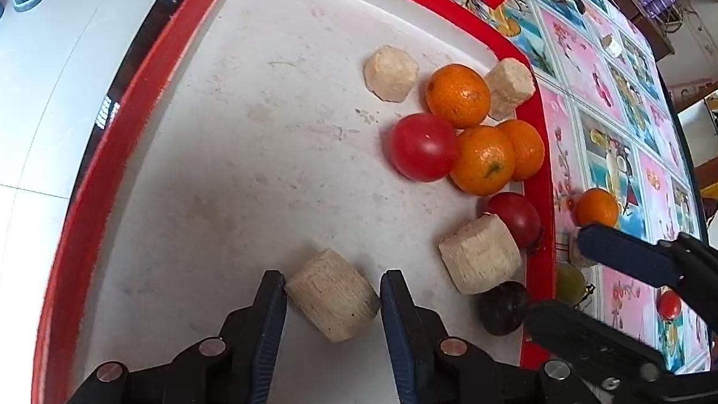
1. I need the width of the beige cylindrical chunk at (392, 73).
Approximately 2.6 centimetres.
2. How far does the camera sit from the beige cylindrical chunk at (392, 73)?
Approximately 16.2 centimetres.
